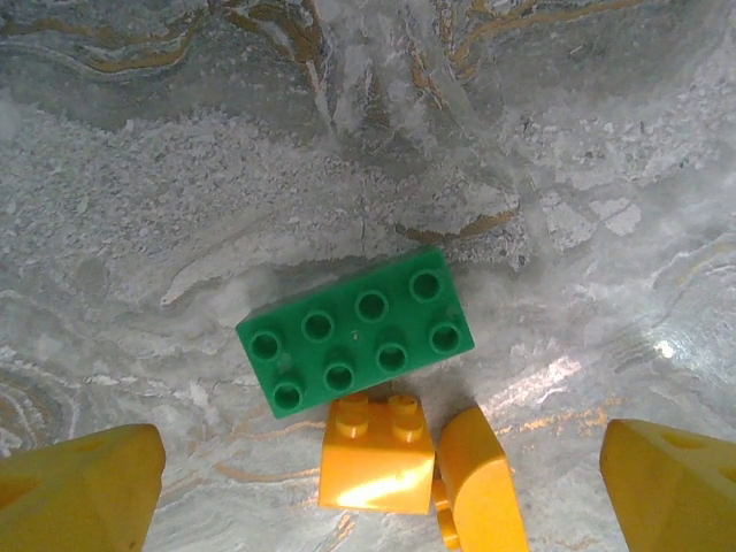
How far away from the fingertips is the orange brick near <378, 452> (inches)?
about 1.3 inches

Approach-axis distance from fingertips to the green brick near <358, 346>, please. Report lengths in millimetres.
about 41 millimetres

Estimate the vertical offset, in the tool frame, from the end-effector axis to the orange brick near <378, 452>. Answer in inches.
1.0 inches down

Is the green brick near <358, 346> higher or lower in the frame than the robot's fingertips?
higher

